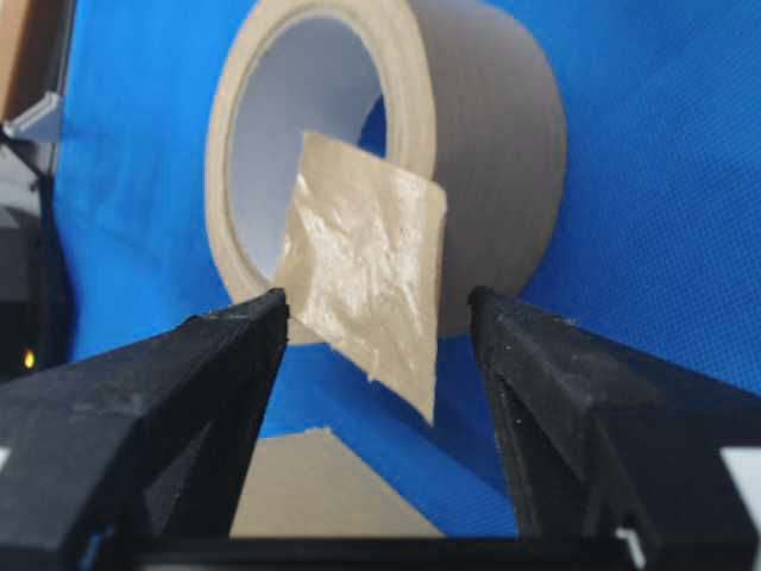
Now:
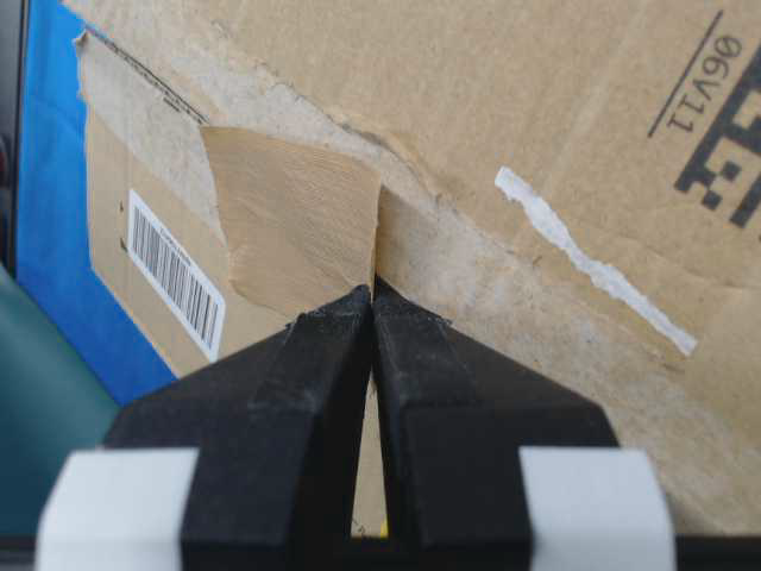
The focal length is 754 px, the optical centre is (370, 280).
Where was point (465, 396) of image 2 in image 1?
on the gripper
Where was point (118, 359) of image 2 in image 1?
out of view
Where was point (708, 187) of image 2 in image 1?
out of view
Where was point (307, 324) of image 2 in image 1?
on the gripper
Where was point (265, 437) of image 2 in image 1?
on the gripper
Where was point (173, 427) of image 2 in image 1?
on the gripper
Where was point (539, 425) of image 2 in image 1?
on the gripper
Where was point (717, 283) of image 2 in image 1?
out of view
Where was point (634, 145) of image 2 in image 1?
out of view
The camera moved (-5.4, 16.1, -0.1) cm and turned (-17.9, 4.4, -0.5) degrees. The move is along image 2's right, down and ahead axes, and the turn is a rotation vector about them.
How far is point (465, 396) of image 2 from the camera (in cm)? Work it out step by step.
In image 1: it moves with the camera, so can't triangulate
Estimated depth ≈ 8.2 cm
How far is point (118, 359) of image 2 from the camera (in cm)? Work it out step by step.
In image 1: out of view, so can't triangulate
Estimated depth ≈ 52.9 cm
